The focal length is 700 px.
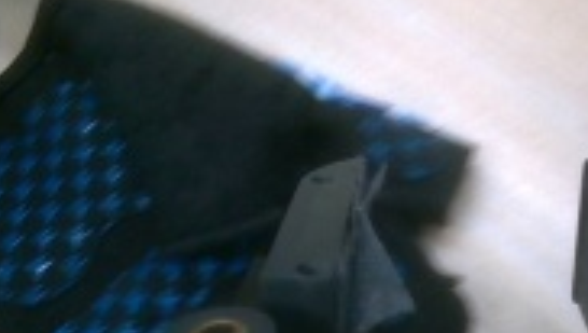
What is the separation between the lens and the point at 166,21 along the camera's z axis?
176mm

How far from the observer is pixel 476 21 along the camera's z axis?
16.7cm

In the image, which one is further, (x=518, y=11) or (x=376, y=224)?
(x=518, y=11)

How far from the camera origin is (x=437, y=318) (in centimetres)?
13.6

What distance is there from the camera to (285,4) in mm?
185

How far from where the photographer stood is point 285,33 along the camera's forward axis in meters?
0.181

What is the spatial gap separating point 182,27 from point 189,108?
0.024 metres

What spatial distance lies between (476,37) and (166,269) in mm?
88

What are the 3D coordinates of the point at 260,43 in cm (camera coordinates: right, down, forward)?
(-0.8, -3.1, 18.2)

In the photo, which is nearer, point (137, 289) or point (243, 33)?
point (137, 289)

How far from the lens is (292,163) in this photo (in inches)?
5.69

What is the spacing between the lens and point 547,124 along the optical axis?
15.0 cm

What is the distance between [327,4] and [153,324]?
91mm

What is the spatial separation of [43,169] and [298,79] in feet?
0.202

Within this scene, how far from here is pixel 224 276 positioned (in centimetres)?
13.9

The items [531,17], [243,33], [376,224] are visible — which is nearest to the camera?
[376,224]

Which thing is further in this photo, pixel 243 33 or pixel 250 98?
pixel 243 33

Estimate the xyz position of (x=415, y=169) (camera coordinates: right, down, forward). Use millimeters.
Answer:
(26, 1, 146)

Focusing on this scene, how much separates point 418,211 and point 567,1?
65 mm

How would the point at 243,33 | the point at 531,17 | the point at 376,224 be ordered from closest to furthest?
the point at 376,224
the point at 531,17
the point at 243,33

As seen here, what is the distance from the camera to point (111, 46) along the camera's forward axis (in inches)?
6.91

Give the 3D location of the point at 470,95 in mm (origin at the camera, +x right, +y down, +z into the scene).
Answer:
(41, -16, 158)

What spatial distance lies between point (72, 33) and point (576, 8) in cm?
12.2
